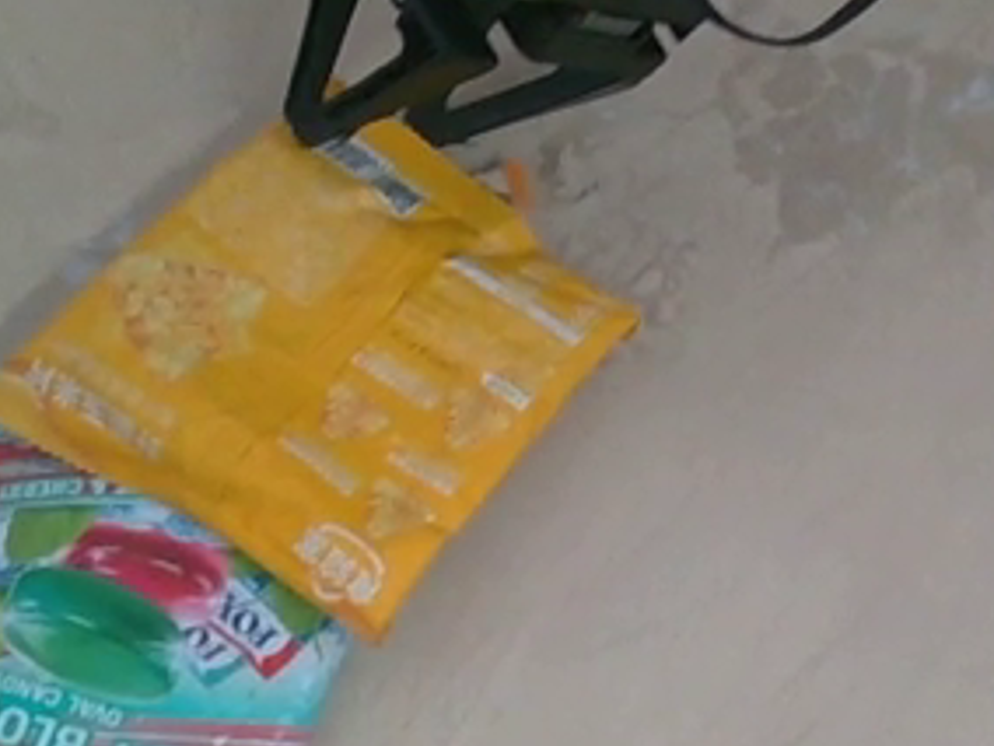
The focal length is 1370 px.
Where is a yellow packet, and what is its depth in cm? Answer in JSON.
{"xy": [323, 355], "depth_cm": 39.3}
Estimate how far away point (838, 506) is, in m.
0.42
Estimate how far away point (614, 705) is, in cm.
39.9
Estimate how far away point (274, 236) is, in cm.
40.2
